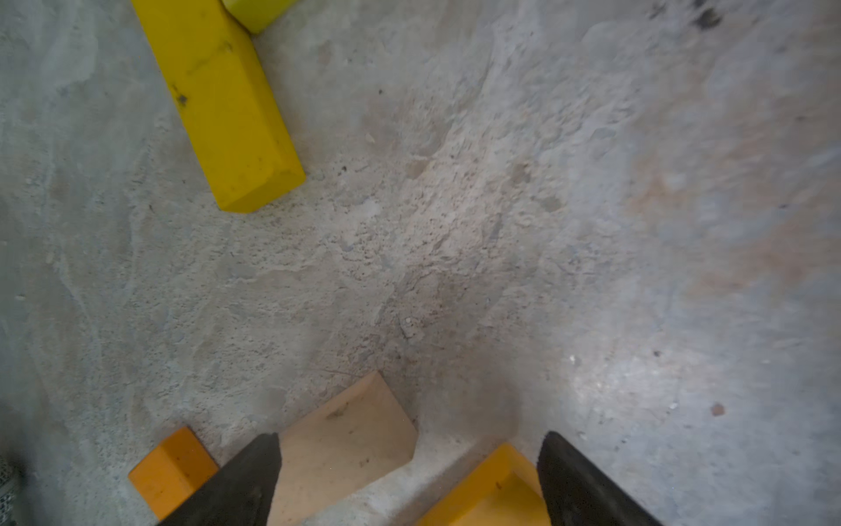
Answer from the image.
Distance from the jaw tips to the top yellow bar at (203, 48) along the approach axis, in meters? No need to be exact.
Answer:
Still 0.05 meters.
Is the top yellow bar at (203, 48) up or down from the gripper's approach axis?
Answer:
The gripper should go up.
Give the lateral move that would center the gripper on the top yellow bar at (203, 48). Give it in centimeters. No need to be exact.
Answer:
It's 7 centimeters left.
